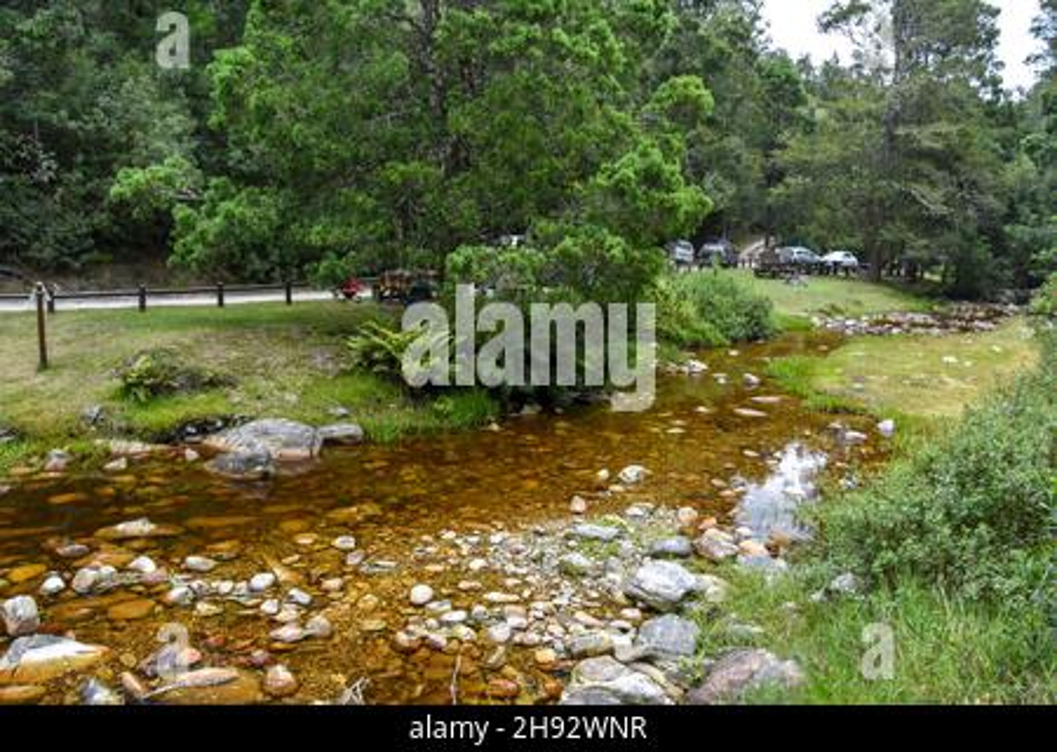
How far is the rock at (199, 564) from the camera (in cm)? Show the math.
Endpoints: (183, 559), (214, 567)
Physical size ≈ 28.8 cm
Apparent size = √((214 − 183)² + (567 − 559)²) = 32 px
Focal length ≈ 760 px
Distance = focal length × physical size ÷ apparent size = 760 × 28.8 ÷ 32 = 684.0 cm
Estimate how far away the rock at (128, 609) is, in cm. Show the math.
Endpoints: (106, 613), (155, 606)
Physical size ≈ 38.8 cm
Apparent size = √((155 − 106)² + (613 − 606)²) = 49 px
Distance = focal length × physical size ÷ apparent size = 760 × 38.8 ÷ 49 = 601.8 cm
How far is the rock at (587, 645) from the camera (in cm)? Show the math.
Endpoints: (566, 648), (613, 642)
Physical size ≈ 34.2 cm
Apparent size = √((613 − 566)² + (648 − 642)²) = 47 px
Distance = focal length × physical size ÷ apparent size = 760 × 34.2 ÷ 47 = 553.0 cm
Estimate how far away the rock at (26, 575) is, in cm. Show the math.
Endpoints: (7, 579), (46, 566)
Physical size ≈ 36.0 cm
Apparent size = √((46 − 7)² + (579 − 566)²) = 41 px
Distance = focal length × physical size ÷ apparent size = 760 × 36.0 ÷ 41 = 667.3 cm
